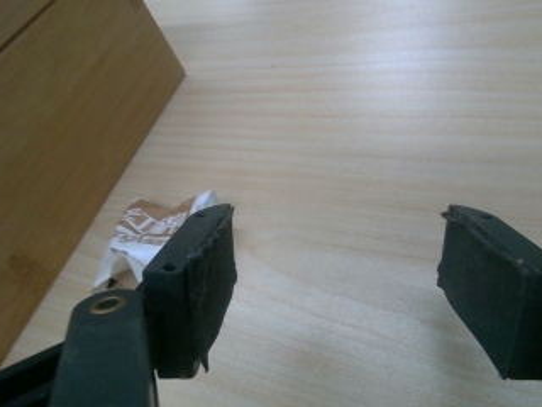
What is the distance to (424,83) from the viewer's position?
17.6 cm

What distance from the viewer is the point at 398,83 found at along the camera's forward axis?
182 millimetres

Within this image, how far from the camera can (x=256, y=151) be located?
7.31 inches

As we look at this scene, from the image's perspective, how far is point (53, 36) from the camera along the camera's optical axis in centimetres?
16.6

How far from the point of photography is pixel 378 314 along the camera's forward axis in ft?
0.411

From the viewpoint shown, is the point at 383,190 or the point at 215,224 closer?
the point at 215,224

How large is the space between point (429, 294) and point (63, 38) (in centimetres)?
18.5

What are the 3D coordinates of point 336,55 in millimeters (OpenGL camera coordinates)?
(38, 86, -210)

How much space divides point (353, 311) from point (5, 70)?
6.32 inches

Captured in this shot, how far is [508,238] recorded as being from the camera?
73 millimetres

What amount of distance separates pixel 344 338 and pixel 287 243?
45mm

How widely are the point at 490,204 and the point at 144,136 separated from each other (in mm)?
180

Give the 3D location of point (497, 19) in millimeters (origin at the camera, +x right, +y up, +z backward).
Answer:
(121, 99, -186)

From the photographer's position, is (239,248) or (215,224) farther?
(239,248)

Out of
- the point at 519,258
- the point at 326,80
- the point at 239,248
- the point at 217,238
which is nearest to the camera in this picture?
the point at 519,258

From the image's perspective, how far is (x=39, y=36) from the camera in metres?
0.161

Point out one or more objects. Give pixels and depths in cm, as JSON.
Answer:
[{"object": "packet", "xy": [149, 224], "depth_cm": 16.1}, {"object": "box wall", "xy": [39, 144], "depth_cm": 16.6}]

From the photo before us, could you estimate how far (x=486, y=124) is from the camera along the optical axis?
0.152m
